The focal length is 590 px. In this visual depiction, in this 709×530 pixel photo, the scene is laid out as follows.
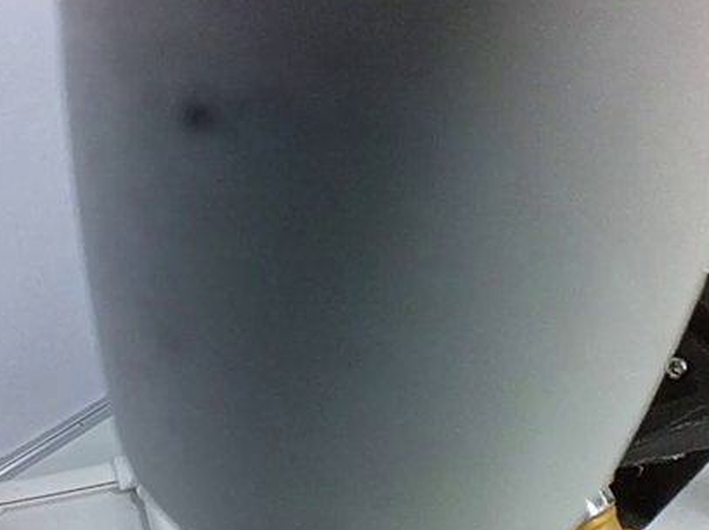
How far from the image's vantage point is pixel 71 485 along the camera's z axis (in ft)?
1.628

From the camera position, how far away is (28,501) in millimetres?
471

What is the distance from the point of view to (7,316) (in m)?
0.503

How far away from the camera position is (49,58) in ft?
1.537

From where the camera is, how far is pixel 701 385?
0.513ft

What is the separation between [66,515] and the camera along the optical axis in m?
0.467

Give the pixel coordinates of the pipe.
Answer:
(404, 219)
